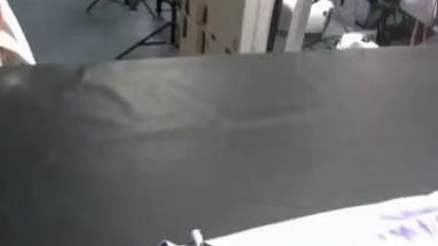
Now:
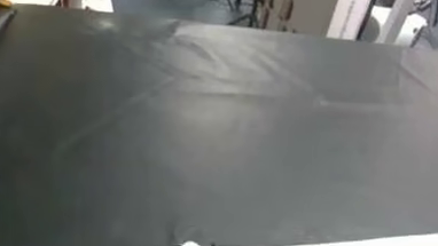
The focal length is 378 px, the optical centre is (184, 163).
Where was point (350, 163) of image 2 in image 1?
[257, 182]
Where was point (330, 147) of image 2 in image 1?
[239, 169]
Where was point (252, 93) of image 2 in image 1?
[164, 128]
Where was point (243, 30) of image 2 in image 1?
[150, 61]
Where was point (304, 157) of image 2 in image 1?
[215, 185]
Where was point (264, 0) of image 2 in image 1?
[180, 8]
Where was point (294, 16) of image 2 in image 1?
[209, 21]
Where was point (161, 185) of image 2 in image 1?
[83, 245]
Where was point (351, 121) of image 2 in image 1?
[256, 139]
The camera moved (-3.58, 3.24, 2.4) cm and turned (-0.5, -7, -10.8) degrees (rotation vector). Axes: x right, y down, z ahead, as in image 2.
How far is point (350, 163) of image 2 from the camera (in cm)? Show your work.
Same point in image 1: (257, 182)
Lens distortion: small
Without the rotation = (257, 182) rotated by (0.5, 7, 10.8) degrees = (301, 197)
Parallax in x = 301 - 350 = -49 px
Pixels from centre = 301 - 184 = 117 px
Depth = (focal length * move right - pixels from centre * move ahead) / parallax = (378 * (-3.58) - 117 * 2.4) / (-49) = (-1353.24 - 280.8) / (-49) = -1634.04 / (-49) = 33.3 cm
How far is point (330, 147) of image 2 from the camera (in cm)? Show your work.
Same point in image 1: (239, 169)
Lens distortion: small
Without the rotation = (239, 169) rotated by (0.5, 7, 10.8) degrees = (285, 181)
Parallax in x = 285 - 330 = -45 px
Pixels from centre = 285 - 184 = 101 px
Depth = (focal length * move right - pixels from centre * move ahead) / parallax = (378 * (-3.58) - 101 * 2.4) / (-45) = (-1353.24 - 242.4) / (-45) = -1595.64 / (-45) = 35.5 cm
